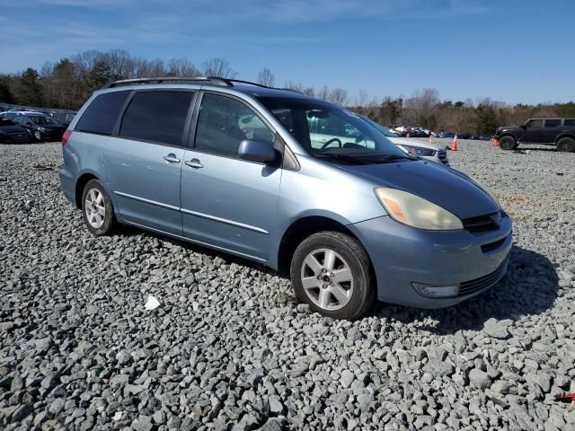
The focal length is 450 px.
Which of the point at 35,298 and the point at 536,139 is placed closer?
the point at 35,298

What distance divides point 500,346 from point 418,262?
0.83m

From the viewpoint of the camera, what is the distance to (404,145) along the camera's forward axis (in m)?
9.98

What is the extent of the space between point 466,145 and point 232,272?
89.9 ft

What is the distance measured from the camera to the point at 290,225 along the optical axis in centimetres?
360

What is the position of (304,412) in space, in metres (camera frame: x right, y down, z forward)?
(0.09, 1.10, 2.51)

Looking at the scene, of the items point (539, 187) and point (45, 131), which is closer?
point (539, 187)

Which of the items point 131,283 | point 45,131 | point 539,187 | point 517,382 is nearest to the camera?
point 517,382

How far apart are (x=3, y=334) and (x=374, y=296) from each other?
269 cm

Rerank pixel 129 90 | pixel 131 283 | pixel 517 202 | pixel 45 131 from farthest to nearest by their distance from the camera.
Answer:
pixel 45 131 → pixel 517 202 → pixel 129 90 → pixel 131 283

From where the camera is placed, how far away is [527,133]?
23.8 meters

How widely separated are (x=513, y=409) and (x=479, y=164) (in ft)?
45.4

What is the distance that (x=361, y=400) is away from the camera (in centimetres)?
261

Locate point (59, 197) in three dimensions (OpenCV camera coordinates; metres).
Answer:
(-3.81, -0.29, 7.48)

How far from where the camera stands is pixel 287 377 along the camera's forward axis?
111 inches

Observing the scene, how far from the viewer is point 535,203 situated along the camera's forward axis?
827 cm

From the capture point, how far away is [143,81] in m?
5.12

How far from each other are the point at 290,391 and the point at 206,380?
52cm

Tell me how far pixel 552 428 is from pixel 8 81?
8236 cm

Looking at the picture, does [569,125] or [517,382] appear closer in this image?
[517,382]

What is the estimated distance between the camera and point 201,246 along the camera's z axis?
4.66 m

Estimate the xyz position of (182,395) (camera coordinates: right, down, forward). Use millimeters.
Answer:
(-604, 1039, 2584)

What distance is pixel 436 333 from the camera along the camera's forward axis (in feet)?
11.1
